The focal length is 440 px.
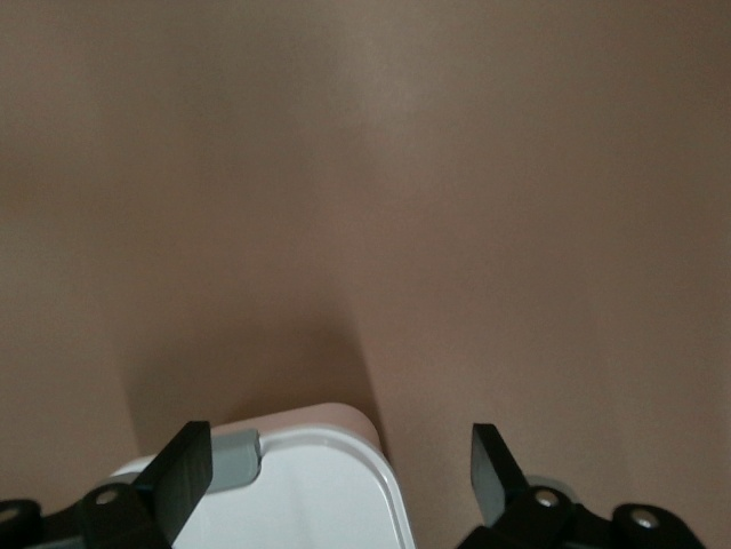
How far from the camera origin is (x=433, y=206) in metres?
0.439

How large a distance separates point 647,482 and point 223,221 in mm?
501

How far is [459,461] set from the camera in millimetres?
448

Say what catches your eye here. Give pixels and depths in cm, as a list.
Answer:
- grey clip (234, 453): 29.2 cm

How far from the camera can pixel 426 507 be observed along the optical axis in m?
0.451

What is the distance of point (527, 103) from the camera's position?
43.0cm

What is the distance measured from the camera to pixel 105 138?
17.81 inches

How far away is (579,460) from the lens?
1.449ft

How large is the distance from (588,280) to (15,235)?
59.1 centimetres

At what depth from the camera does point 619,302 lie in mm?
434

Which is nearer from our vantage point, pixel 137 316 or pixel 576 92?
pixel 576 92

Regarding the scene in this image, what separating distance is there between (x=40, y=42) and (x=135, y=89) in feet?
0.360

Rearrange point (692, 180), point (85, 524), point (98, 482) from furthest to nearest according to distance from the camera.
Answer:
point (98, 482) > point (692, 180) > point (85, 524)

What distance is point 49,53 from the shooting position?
17.79 inches

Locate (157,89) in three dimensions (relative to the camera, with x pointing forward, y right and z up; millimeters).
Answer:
(448, -216, 193)

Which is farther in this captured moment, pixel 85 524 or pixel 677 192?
pixel 677 192

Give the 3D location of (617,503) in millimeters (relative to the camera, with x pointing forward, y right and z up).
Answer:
(441, 250, -226)

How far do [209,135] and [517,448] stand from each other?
444 millimetres
